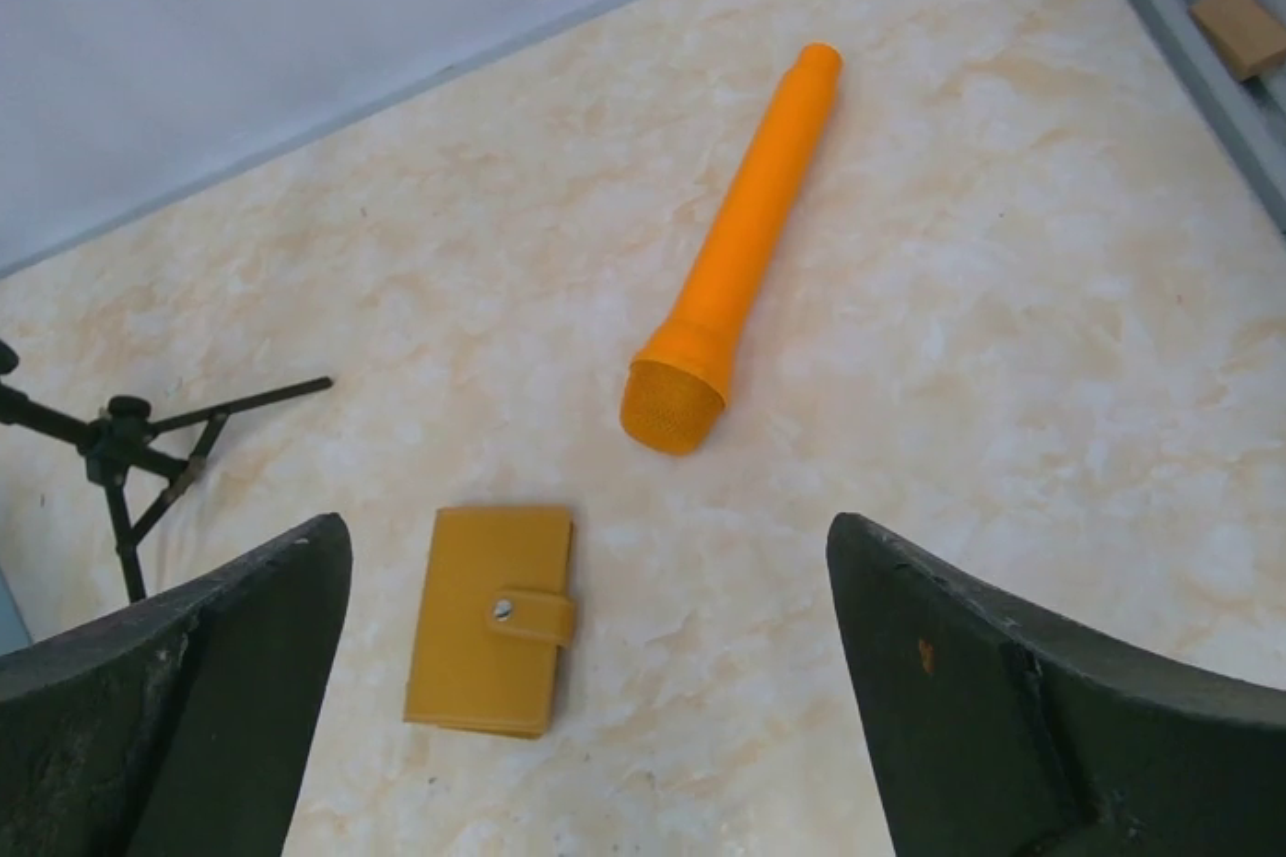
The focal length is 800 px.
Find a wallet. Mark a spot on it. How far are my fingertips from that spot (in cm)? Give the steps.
Where the fingertips would meet: at (588, 530), depth ≈ 14.9 cm
Wallet: at (498, 612), depth ≈ 37.2 cm
Forward = object depth - fingertip depth = 37.2 - 14.9 = 22.3 cm
Right of the fingertips ≈ -4.8 cm
Down from the fingertips ≈ 6.9 cm
Distance = √(forward² + right² + down²) = √(22.3² + (-4.8)² + 6.9²) = 23.8 cm
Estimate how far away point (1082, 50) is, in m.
0.397
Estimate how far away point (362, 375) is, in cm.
47.9
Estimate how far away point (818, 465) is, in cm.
36.7
